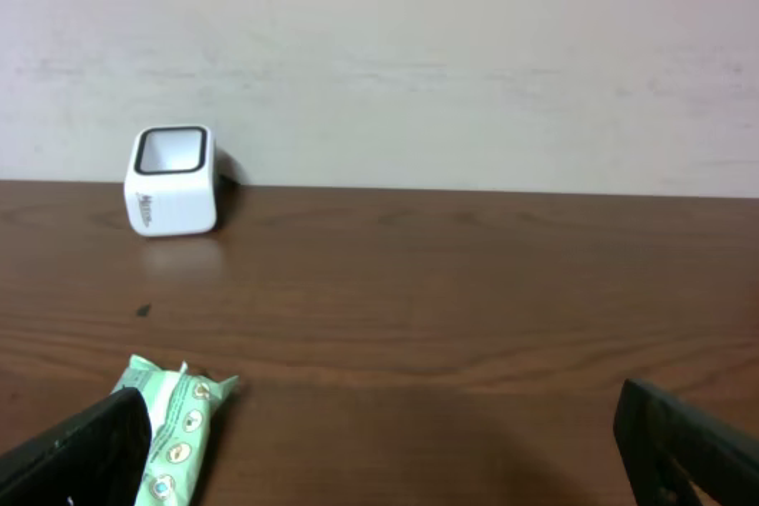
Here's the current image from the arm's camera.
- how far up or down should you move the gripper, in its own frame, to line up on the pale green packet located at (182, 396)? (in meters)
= down: 0.111
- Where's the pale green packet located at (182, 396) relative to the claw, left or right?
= left
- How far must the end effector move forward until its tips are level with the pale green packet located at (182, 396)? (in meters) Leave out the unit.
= 0.134
